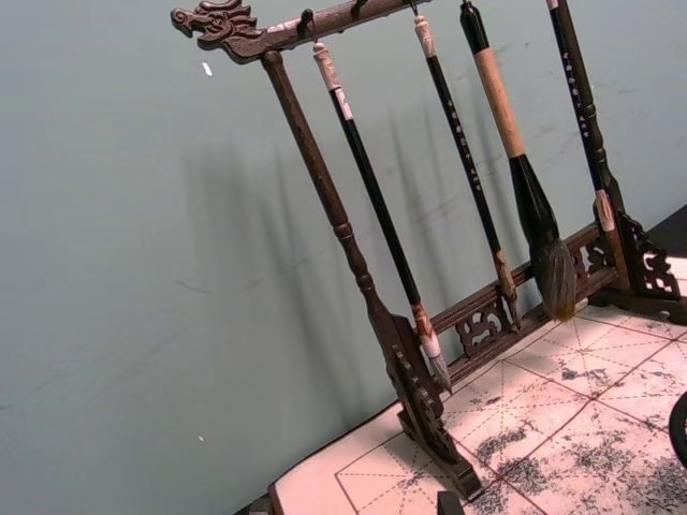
In this photo, does the spot at (302, 399) lie less than 200 mm from the point the shot was taken from?
=> No
What's the distance from my viewpoint to the spot at (559, 487)? Tell me briefly.
=> Maybe 202 mm.
Calculate the distance from the spot at (123, 16) to the spot at (559, 487). Tell me briefly.
=> ~386 mm
